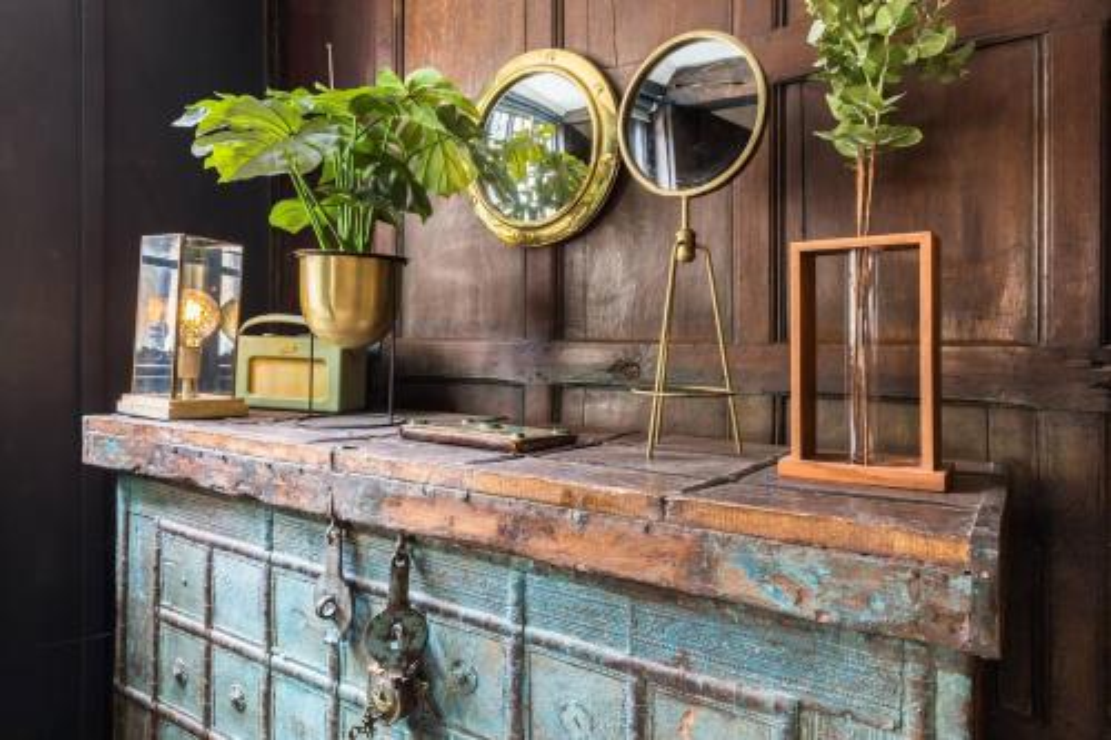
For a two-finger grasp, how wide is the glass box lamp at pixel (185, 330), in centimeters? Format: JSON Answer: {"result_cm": 15.5}
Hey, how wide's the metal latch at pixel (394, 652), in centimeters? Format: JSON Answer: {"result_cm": 6.8}
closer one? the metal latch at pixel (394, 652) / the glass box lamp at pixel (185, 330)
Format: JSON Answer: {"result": "metal latch"}
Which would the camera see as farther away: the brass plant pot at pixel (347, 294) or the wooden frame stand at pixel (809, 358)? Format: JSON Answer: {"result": "brass plant pot"}
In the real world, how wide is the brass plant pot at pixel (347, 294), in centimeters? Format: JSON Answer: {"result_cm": 15.3}
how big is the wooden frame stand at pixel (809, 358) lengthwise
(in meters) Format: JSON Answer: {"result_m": 0.270}
